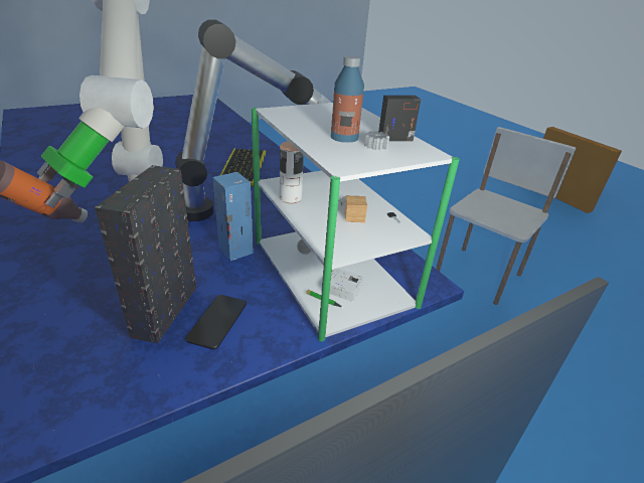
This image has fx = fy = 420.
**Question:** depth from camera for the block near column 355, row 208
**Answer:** 35.5 inches

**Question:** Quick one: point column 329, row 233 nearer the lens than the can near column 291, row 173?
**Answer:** Yep

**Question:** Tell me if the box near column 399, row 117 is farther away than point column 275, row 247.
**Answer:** Nope

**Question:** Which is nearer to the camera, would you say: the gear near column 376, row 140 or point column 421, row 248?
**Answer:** The gear near column 376, row 140

